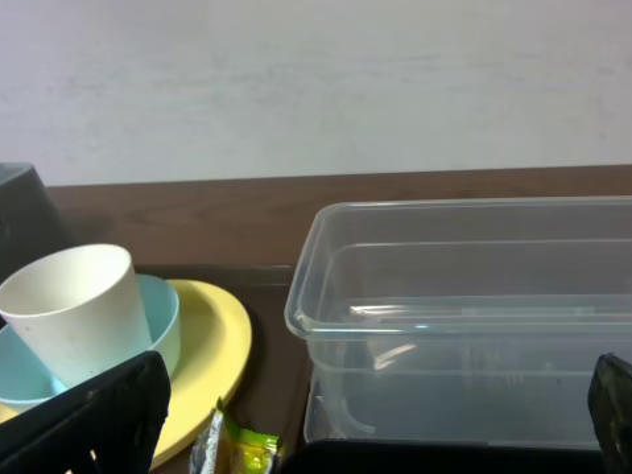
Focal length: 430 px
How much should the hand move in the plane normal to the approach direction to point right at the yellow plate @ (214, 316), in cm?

left by 13.1 cm / down by 13.4 cm

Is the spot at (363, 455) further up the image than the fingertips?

no

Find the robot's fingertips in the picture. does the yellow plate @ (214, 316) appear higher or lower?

higher

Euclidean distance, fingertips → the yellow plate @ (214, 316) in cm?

28.7 cm

